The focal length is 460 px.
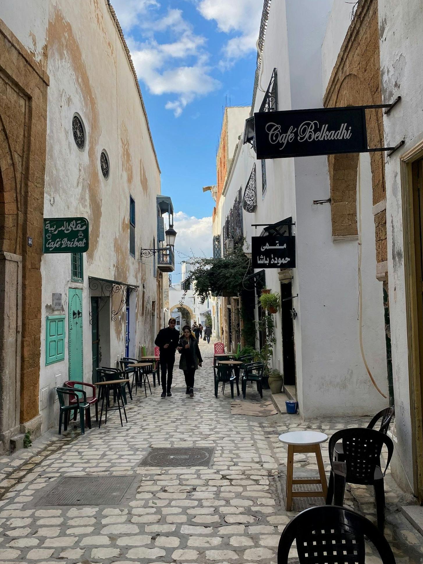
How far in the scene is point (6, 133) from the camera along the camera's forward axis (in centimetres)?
616

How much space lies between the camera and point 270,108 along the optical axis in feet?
32.0

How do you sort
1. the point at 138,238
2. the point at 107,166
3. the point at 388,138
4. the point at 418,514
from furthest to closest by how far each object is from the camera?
1. the point at 138,238
2. the point at 107,166
3. the point at 388,138
4. the point at 418,514

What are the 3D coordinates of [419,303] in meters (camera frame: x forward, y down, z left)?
(3.94, 0.19, -1.78)

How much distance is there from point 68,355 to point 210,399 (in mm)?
3667

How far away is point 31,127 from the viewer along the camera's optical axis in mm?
6758

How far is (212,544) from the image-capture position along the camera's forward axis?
3.62m

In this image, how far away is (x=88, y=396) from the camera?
949cm

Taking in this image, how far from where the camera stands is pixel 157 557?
3.44m

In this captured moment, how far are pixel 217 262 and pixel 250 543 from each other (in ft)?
37.5

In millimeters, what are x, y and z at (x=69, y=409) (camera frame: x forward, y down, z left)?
(7277, 2006, 2235)

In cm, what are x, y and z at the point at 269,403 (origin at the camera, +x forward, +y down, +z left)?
(964, 255, -122)

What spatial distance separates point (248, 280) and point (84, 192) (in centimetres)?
633

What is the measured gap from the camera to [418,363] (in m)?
3.91

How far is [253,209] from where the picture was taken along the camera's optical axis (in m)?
14.4

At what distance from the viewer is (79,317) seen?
29.7 feet

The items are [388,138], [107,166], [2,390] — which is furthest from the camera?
[107,166]

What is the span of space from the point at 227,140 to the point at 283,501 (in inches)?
879

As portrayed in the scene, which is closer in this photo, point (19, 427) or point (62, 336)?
point (19, 427)

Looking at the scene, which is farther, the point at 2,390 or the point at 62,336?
the point at 62,336

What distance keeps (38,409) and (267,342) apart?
21.4 feet

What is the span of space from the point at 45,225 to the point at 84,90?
4.08 metres

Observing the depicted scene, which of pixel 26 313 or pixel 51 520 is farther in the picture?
pixel 26 313
